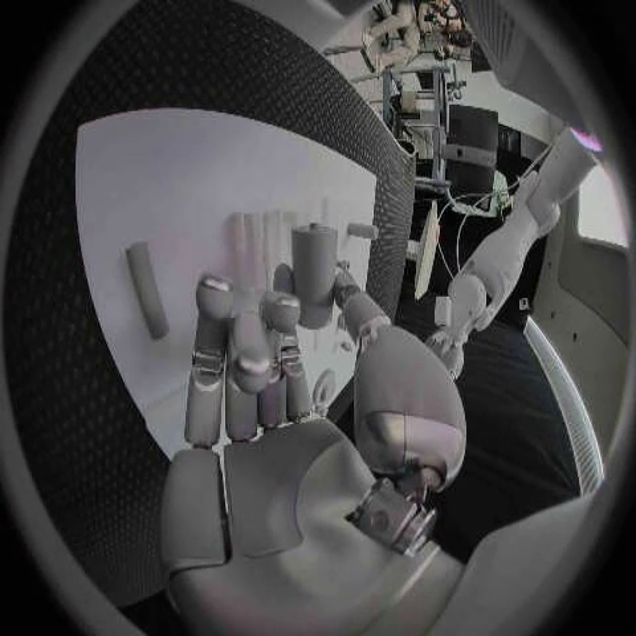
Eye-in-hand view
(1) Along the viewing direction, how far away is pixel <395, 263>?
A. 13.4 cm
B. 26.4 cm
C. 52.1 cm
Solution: C.
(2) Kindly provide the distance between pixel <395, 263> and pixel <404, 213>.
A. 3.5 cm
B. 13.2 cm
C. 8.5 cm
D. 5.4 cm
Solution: B.
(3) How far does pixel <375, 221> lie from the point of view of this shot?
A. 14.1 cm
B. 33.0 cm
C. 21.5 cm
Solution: B.
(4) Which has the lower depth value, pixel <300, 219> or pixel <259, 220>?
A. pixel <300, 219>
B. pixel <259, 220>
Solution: B.
